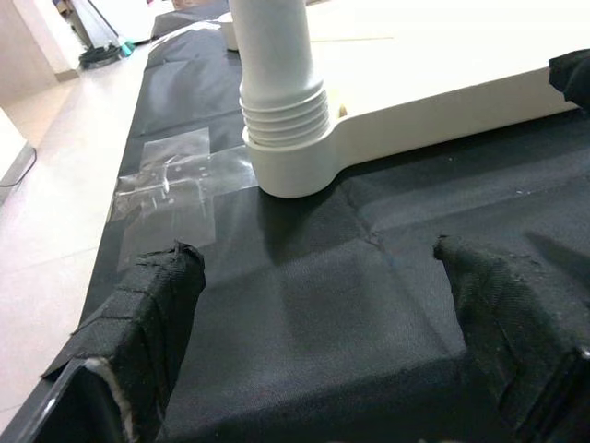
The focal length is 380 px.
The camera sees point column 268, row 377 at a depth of 6 in.
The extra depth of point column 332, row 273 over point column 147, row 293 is 4 in.
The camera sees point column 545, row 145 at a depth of 8 in.
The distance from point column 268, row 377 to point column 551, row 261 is 5 in.
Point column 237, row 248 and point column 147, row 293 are 5 in apart.
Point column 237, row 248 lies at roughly 8 in from the camera.
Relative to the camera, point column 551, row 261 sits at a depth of 6 in.
